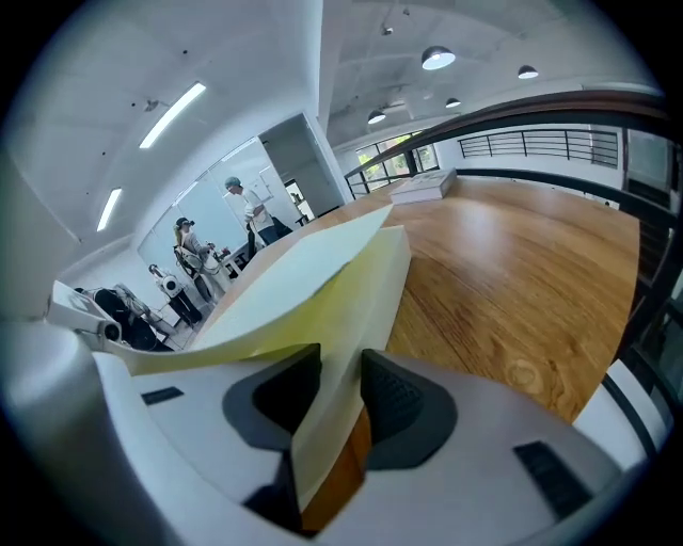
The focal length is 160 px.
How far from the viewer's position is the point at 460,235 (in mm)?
220

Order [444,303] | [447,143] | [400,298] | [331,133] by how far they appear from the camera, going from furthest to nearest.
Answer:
[447,143]
[331,133]
[400,298]
[444,303]

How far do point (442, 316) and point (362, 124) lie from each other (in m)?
6.13

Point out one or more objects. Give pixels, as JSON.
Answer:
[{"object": "yellowish page block", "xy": [331, 287]}]

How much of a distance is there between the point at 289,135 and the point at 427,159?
5423mm

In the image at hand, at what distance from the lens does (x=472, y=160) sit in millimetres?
4625

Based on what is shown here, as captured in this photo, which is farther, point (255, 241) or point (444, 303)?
point (255, 241)

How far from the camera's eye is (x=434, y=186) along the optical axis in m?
0.36

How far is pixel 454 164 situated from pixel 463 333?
8346 millimetres

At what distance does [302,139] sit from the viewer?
13.648 ft

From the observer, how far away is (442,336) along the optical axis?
12.3cm

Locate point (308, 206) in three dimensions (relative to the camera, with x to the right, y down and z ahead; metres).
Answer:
(-1.196, -2.190, 5.495)

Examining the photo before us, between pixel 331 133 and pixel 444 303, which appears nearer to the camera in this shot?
pixel 444 303

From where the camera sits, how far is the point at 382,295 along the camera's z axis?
0.473 ft

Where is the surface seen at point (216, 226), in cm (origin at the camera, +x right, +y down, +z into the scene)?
(-246.0, -78.7, 259.5)

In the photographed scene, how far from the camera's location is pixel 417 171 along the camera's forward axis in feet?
3.00

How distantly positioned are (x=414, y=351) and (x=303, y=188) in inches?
235.52

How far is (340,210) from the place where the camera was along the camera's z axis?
777mm
